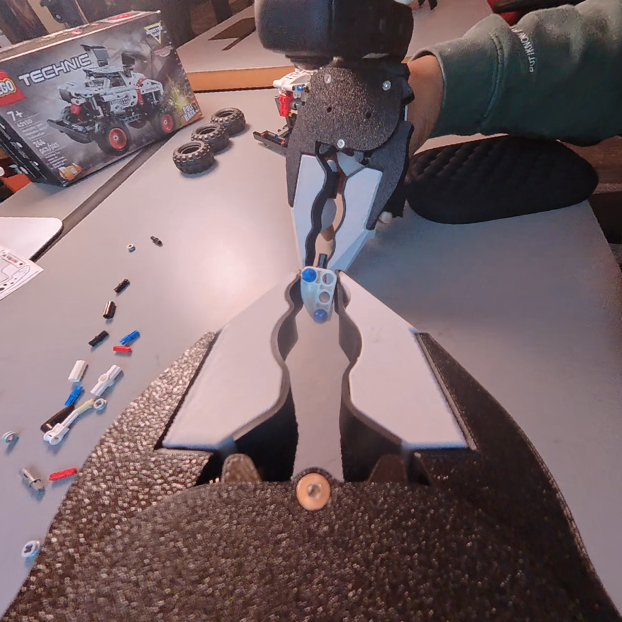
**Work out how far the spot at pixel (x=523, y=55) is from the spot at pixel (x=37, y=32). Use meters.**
2.336 meters

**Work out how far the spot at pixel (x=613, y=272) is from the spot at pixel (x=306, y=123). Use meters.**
0.271 meters

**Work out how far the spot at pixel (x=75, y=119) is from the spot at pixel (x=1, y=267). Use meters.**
0.238 meters

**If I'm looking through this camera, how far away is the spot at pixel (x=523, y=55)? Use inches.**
8.8 inches

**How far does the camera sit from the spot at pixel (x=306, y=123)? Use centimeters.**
21.7 centimeters

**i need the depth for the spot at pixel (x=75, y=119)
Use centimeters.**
42.3 centimeters

